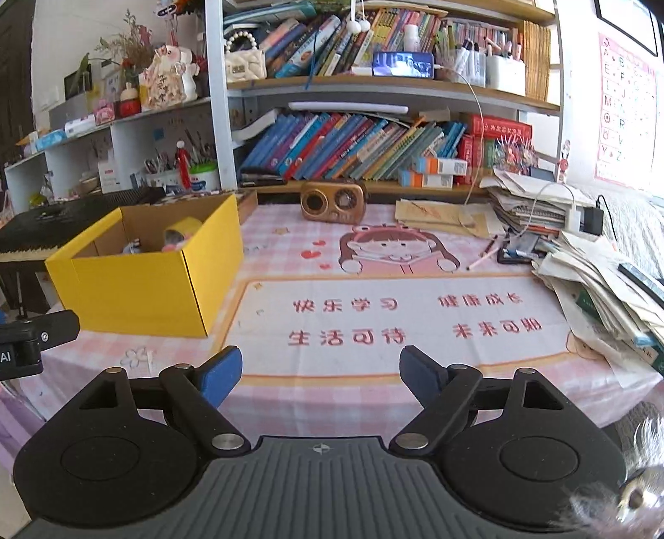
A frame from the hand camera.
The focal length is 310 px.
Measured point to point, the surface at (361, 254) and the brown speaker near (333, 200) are 16.0 cm apart.
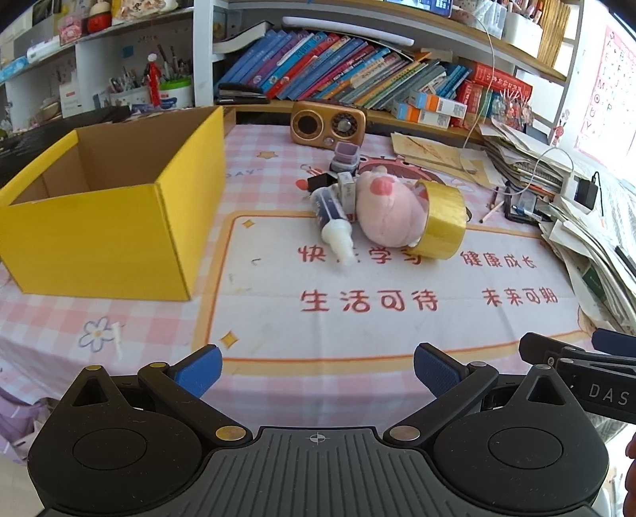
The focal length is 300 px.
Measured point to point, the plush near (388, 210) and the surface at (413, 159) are 31.4 cm apart.
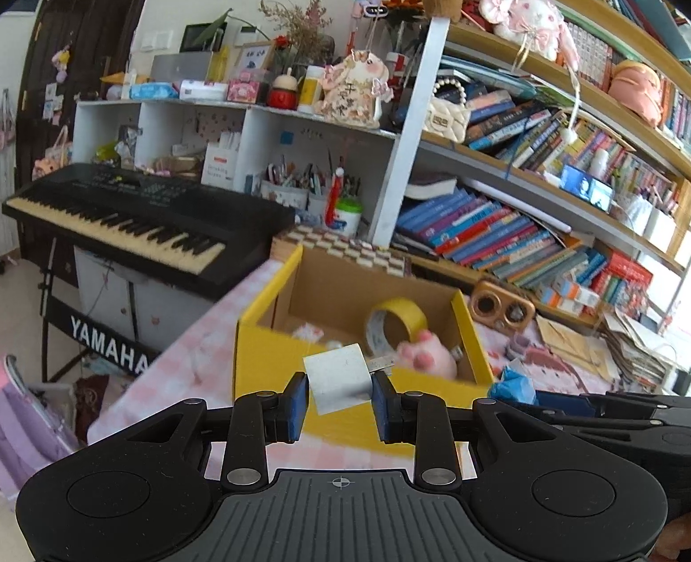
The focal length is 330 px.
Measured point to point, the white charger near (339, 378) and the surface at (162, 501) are 9.7 cm apart.
